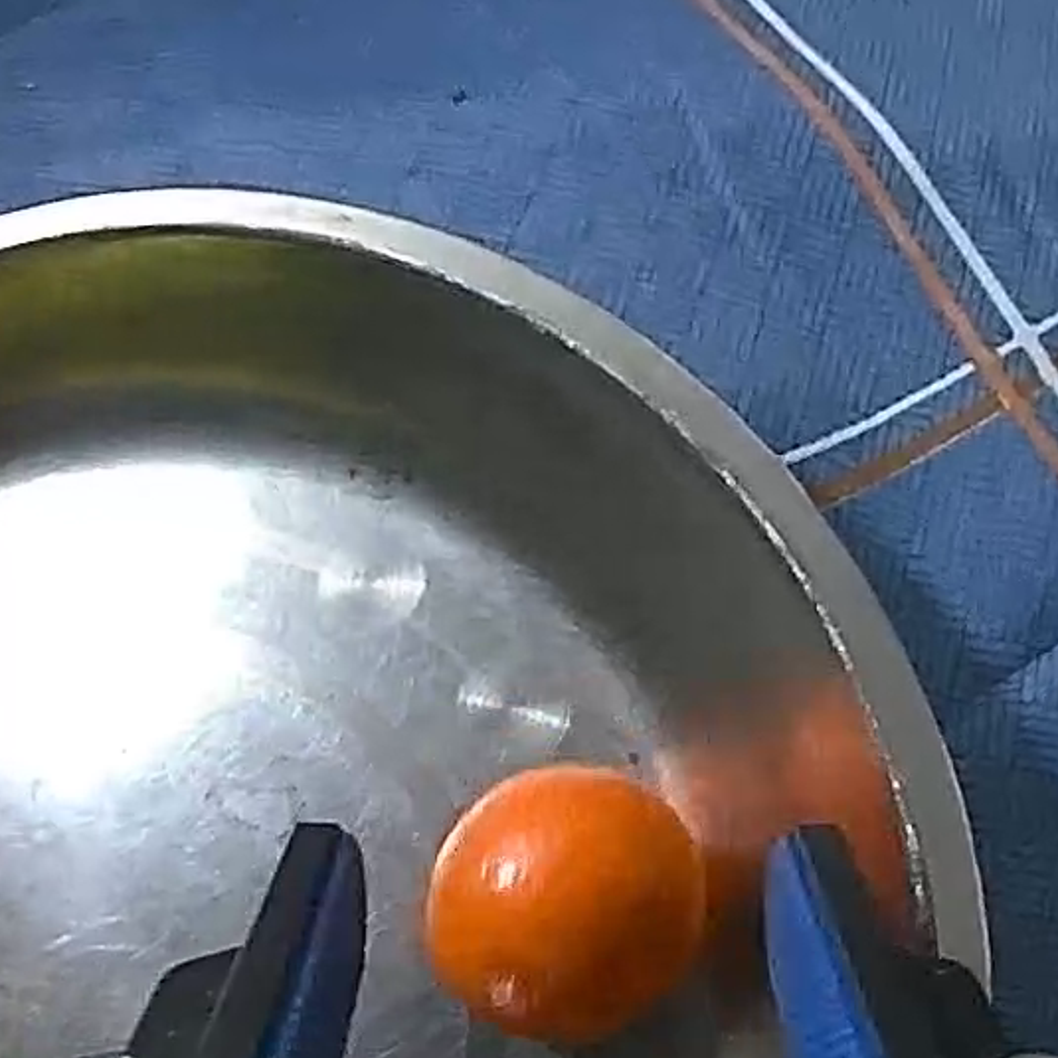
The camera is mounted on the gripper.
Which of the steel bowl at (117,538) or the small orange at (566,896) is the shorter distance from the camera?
the small orange
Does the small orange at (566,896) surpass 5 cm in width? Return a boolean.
false
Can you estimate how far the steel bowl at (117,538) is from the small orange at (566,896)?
3.9 in
